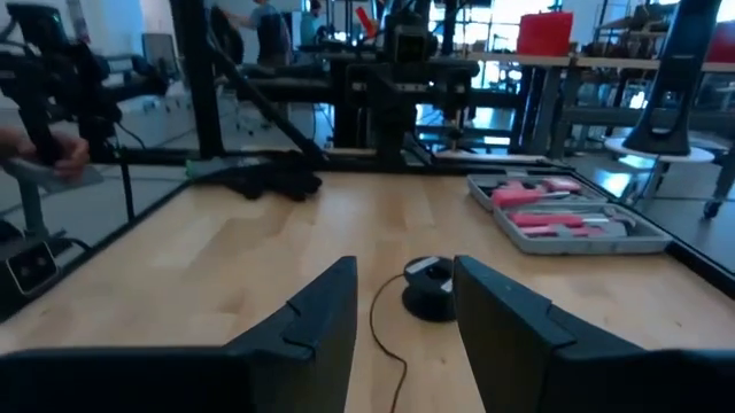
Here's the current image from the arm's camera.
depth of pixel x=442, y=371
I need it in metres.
Looks like 0.295 metres.
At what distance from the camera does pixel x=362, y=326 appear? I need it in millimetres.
It's 338 millimetres away.
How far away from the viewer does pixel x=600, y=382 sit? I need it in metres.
Estimated at 0.048 metres.
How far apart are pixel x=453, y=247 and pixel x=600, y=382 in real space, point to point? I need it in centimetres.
Roughly 43.9 centimetres in a straight line.
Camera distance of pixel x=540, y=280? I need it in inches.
Maybe 16.4 inches.
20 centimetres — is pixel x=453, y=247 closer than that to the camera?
no
